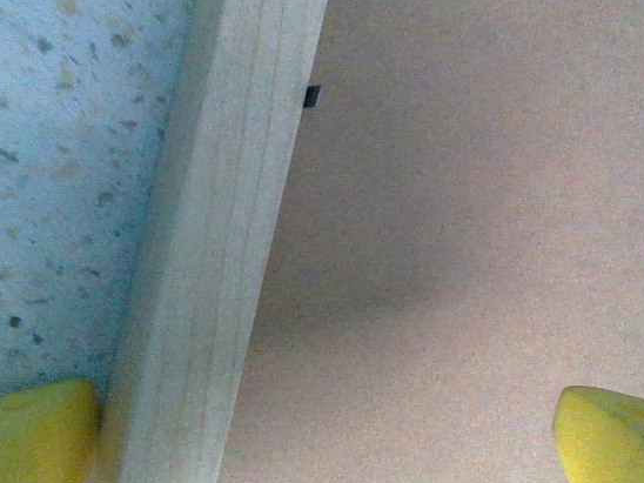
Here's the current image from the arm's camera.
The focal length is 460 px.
### How much more depth does the board seen at (473, 194) have than the point at (280, 34)? I need it in inches.
2.3 inches

### Which object lies further away from the lens, the point at (431, 239) or the point at (54, 100)?
The point at (431, 239)

### Which of these two is further from the camera: the point at (473, 369), the point at (275, 170)?
The point at (473, 369)

